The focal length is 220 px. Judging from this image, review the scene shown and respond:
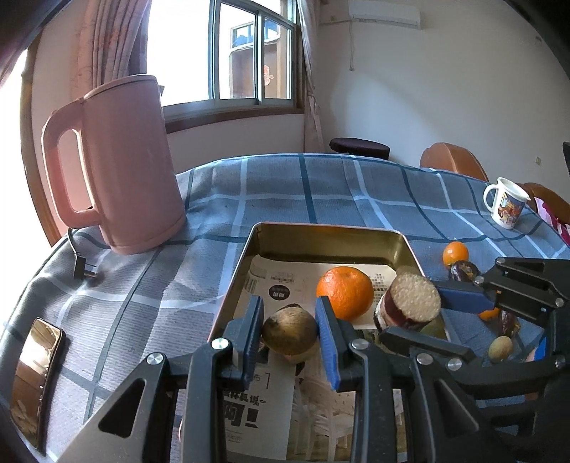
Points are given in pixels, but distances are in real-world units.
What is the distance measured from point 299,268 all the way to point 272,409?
0.462 ft

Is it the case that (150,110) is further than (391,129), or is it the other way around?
(391,129)

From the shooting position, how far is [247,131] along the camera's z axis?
1.439 m

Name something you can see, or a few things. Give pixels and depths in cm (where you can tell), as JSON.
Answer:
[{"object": "small brown round fruit", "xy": [289, 335], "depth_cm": 9.9}, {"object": "small tan round fruit", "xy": [501, 349]}, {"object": "small orange", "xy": [455, 253], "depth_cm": 20.5}, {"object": "blue checked tablecloth", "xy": [321, 185], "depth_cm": 35.3}, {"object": "window", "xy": [249, 53]}, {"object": "phone", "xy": [36, 378]}]

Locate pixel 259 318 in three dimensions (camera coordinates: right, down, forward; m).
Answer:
(-0.014, 0.036, 0.105)

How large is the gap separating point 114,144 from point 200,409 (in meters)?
0.272

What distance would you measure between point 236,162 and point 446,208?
0.427 m

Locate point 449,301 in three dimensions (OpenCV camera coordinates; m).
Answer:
(0.099, 0.034, 0.104)

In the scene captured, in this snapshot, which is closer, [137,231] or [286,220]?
[137,231]

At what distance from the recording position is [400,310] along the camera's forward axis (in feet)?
0.318

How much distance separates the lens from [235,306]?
0.535ft

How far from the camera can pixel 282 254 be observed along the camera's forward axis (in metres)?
0.233

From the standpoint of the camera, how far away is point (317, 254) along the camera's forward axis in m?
0.231

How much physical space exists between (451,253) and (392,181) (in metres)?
0.208

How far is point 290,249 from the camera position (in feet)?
0.751

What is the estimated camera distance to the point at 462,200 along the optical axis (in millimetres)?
367

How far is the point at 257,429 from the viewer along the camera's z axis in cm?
9.8
